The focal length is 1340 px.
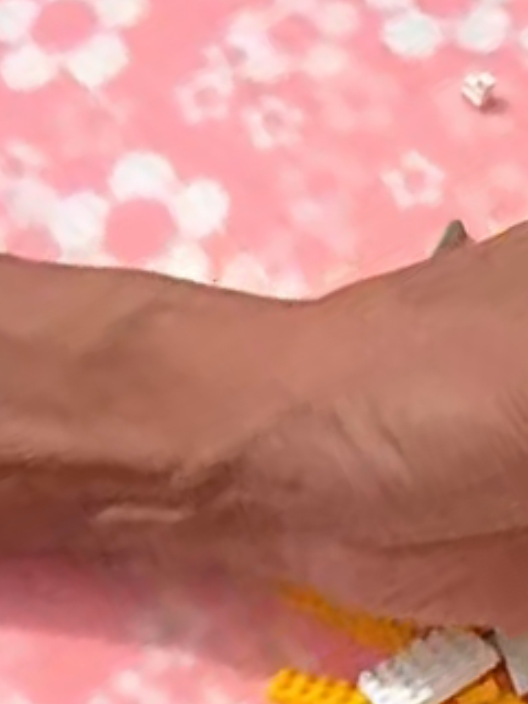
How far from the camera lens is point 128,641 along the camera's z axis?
0.935ft

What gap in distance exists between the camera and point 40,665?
0.936 ft

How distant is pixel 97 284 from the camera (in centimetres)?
24.7

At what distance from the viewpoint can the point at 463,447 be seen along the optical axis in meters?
0.205

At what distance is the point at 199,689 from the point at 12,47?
17.7cm

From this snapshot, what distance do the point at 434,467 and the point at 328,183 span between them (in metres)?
0.136

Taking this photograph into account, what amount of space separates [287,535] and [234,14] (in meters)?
0.172

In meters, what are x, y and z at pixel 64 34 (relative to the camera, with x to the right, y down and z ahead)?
(-0.053, -0.085, 0.359)

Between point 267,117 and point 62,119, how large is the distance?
5.3 cm

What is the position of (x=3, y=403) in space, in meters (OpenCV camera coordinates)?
(-0.046, 0.009, 0.247)

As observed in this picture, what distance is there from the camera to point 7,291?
251mm

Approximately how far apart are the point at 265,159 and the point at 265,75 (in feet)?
0.090

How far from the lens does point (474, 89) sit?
1.097 ft

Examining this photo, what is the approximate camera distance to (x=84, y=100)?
1.152 ft

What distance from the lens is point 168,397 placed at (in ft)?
0.764

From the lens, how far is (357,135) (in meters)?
0.338

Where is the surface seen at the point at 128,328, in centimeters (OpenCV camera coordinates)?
(-2.3, -0.4, 23.9)

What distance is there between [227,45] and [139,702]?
0.168m
